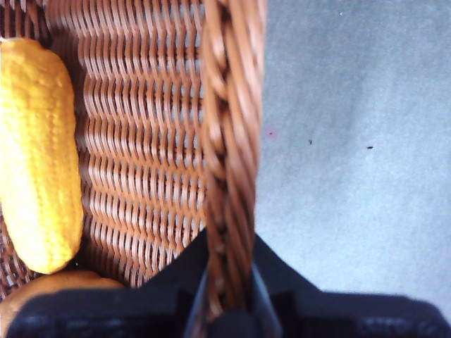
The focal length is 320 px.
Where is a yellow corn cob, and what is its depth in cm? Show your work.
Pixel: (39, 148)
Edge pixels: (41, 46), (41, 273)
Size in pixels = 273 - 46 = 227 px
True size ~ 13.8 cm
Distance from the camera = focal length * true size / size in pixels = 320 * 13.8 / 227 = 19.5 cm
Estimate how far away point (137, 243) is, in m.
0.193
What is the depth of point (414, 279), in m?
0.316
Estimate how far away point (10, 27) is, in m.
0.206
